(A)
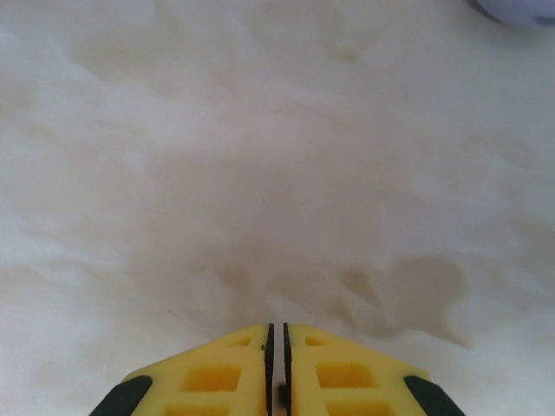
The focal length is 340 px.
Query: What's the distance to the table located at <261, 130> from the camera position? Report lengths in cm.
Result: The table located at <261, 130> sits about 10.3 cm away.
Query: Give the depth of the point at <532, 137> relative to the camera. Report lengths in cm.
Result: The point at <532, 137> sits about 10.7 cm away.
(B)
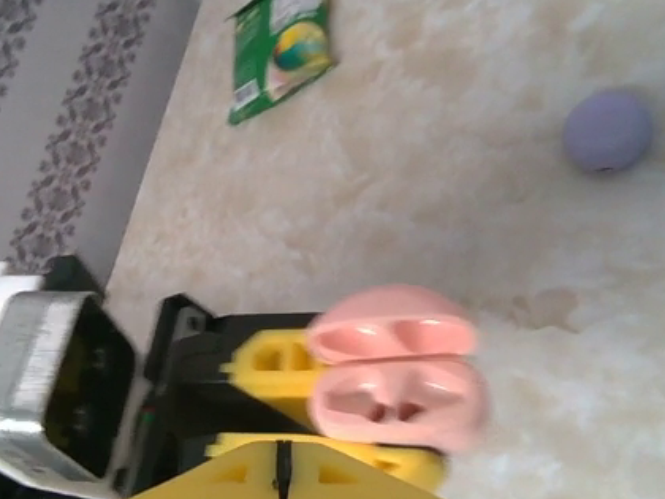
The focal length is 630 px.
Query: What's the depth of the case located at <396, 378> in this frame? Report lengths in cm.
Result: 17.6 cm or so.
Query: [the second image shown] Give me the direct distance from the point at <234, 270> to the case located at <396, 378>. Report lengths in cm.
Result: It's about 42.0 cm.
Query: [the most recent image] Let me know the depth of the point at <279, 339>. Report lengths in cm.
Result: I'd estimate 20.1 cm.
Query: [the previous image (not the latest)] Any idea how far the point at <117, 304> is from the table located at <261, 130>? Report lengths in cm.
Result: Best guess: 6.7 cm.
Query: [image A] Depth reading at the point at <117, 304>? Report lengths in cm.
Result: It's 10.0 cm away.
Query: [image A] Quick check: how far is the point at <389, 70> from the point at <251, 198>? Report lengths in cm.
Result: roughly 5.8 cm
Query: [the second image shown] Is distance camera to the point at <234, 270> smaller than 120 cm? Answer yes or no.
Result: Yes
